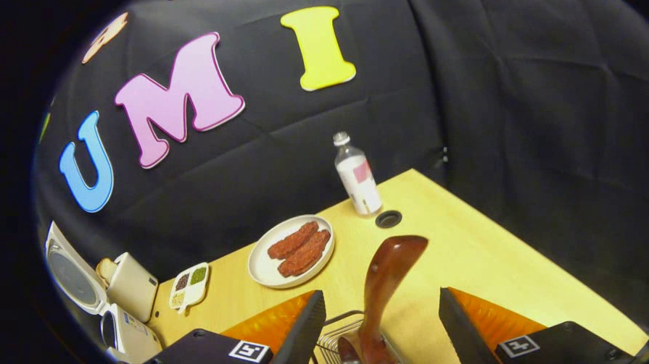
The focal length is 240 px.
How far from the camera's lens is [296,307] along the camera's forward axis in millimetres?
116

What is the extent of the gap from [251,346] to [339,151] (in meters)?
0.421

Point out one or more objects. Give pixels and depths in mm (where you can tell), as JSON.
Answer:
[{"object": "small bottle", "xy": [357, 176], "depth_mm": 450}, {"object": "wire chopstick holder", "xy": [331, 360]}, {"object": "wooden spoon", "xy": [381, 296]}]

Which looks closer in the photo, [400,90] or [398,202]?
[398,202]

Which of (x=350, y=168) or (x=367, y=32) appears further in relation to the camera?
(x=367, y=32)

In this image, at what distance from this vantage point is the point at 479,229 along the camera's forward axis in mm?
317

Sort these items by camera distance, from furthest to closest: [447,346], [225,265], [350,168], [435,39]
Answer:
[435,39]
[225,265]
[350,168]
[447,346]

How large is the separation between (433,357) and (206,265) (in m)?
0.583

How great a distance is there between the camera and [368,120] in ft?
2.310

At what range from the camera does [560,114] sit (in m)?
0.358

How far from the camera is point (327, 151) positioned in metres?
0.696

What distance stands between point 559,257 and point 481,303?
2.937ft

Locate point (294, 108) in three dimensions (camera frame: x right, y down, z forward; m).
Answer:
(-0.094, -0.232, 0.627)

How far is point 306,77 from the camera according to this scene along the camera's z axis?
1.990 feet

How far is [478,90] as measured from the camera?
582 mm

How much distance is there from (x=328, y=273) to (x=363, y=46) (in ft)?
2.350

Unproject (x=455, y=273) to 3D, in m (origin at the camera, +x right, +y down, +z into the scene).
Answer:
(0.181, 0.151, 0.268)

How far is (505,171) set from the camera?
622 millimetres
